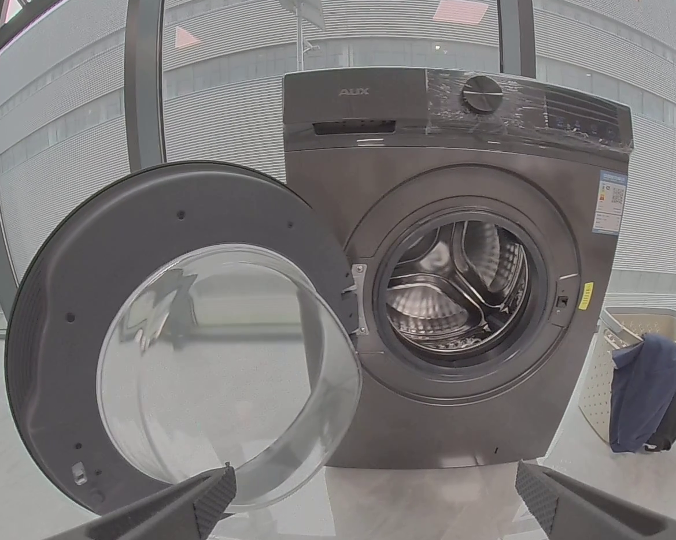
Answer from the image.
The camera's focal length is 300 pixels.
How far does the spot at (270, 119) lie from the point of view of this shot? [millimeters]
Looks like 1160 mm.
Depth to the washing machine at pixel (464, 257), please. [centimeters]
The camera is 74.9 cm from the washing machine at pixel (464, 257).
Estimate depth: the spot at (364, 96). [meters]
It's 0.412 m away.
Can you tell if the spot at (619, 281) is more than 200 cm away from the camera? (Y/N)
N
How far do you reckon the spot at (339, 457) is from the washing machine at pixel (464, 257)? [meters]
Straight line: 0.598 m.
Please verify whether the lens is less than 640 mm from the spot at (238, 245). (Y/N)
Y
